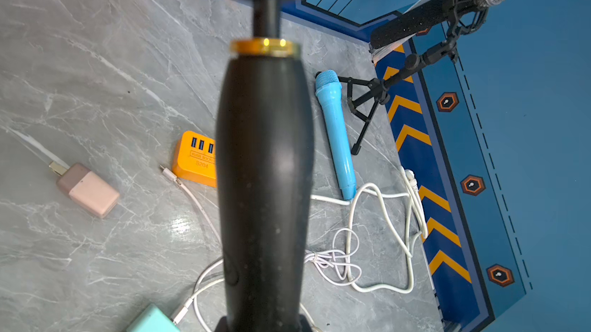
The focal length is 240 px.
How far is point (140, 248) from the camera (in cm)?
26.9
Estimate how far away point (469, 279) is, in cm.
58.6
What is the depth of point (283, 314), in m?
0.07
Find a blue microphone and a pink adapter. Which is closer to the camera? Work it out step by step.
Blue microphone: pixel (334, 131), depth ≈ 45.6 cm
Pink adapter: pixel (86, 189), depth ≈ 21.9 cm
Comparison: 21.9 < 45.6
Closer: pink adapter
